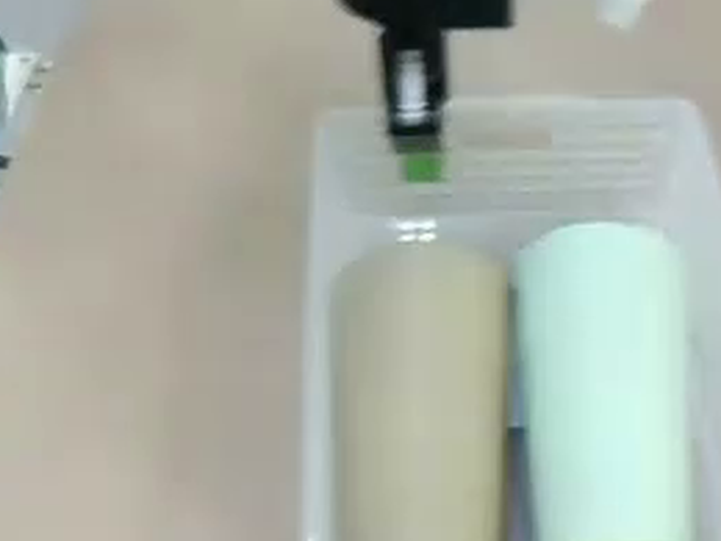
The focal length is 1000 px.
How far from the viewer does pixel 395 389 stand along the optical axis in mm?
418

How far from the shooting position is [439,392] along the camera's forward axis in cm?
41.7

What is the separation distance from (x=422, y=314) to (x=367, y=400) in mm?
44

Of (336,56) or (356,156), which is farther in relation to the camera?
(336,56)

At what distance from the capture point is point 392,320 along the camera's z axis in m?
0.429

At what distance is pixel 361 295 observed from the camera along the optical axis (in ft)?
1.445

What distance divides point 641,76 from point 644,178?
0.164 metres

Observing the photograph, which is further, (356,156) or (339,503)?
(356,156)

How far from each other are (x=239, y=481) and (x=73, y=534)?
0.287 ft

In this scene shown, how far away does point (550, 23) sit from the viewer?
2.482 feet

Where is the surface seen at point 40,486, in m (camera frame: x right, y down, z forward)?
(-0.166, 0.107, 0.492)

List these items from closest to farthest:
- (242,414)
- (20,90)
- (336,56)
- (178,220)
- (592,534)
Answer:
(592,534)
(242,414)
(178,220)
(336,56)
(20,90)

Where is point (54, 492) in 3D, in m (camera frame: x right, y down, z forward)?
(-0.158, 0.109, 0.490)

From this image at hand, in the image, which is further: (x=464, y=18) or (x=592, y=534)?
(x=464, y=18)

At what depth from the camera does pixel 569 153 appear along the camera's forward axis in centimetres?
55.8

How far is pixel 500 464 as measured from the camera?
424 millimetres

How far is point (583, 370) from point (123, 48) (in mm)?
507

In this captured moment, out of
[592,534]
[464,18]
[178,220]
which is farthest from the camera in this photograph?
[178,220]

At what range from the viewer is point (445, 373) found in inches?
16.50

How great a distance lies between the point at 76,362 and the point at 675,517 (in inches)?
13.17

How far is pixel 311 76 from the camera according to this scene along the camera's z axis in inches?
28.56

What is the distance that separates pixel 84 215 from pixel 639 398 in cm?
38.5

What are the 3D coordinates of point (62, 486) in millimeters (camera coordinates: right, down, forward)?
(-154, 107, 491)
